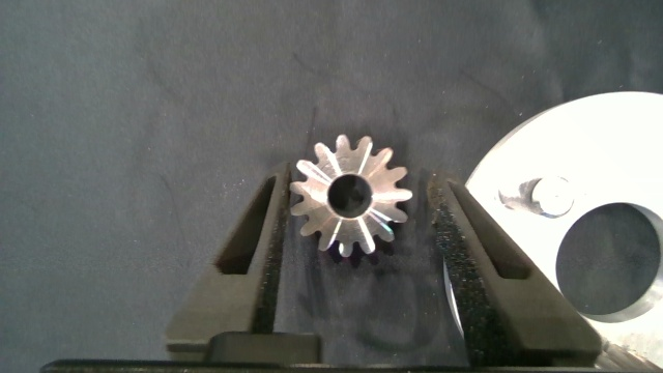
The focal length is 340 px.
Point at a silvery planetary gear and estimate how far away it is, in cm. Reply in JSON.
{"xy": [350, 207], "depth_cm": 12.5}
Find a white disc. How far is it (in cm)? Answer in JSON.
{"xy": [612, 135], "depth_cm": 13.3}
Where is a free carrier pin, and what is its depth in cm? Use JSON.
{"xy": [548, 195], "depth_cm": 10.9}
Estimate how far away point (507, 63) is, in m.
0.138
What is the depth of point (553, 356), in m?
0.064
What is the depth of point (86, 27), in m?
0.134
